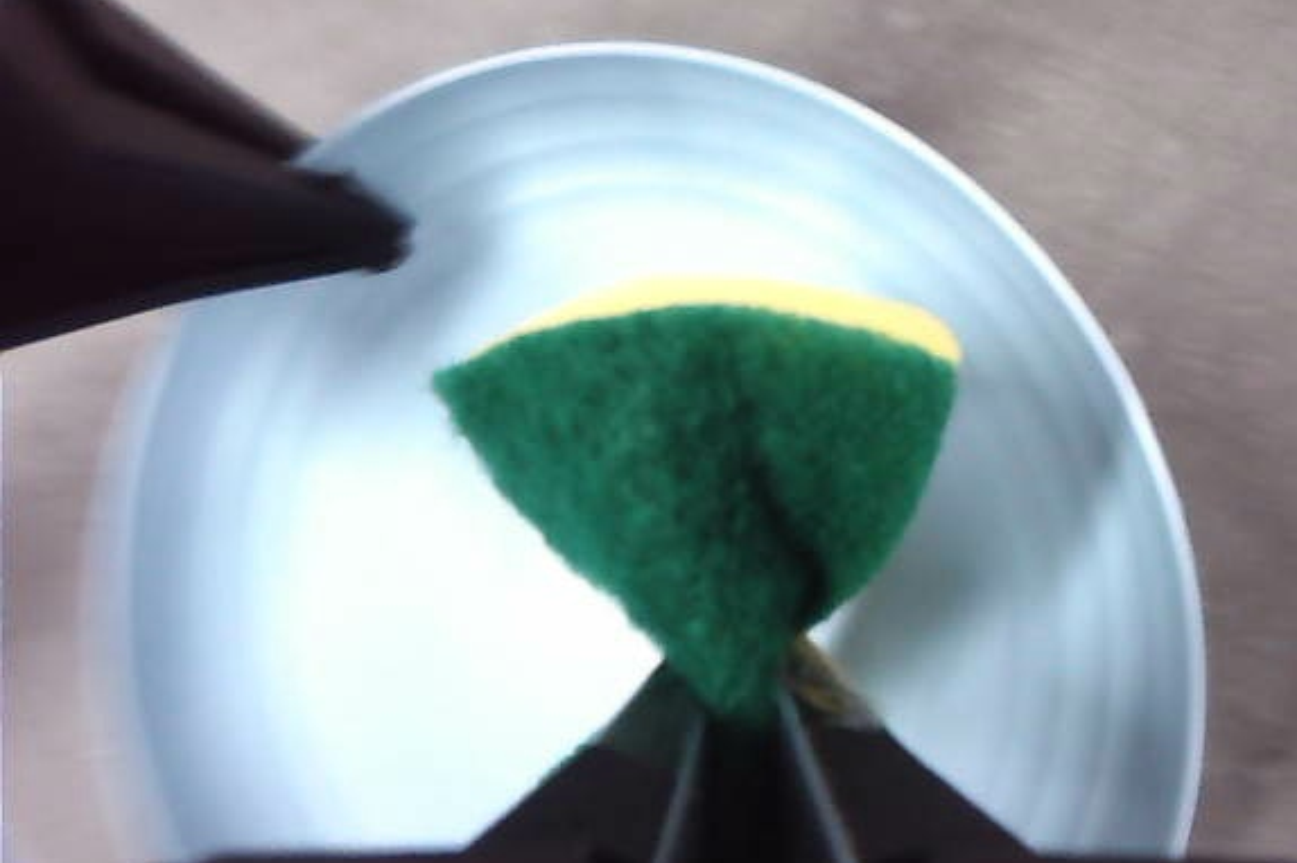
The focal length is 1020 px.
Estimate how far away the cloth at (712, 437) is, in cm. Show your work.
Physical size ≈ 4.0 cm
Edges: (575, 570), (831, 322)
Apparent size = sqrt((831 - 575)^2 + (570 - 322)^2) = 356 px
Distance = focal length * physical size / apparent size = 1020 * 4.0 / 356 = 11.5 cm
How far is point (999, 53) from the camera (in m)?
0.366
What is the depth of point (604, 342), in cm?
10.8
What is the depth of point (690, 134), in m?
0.217
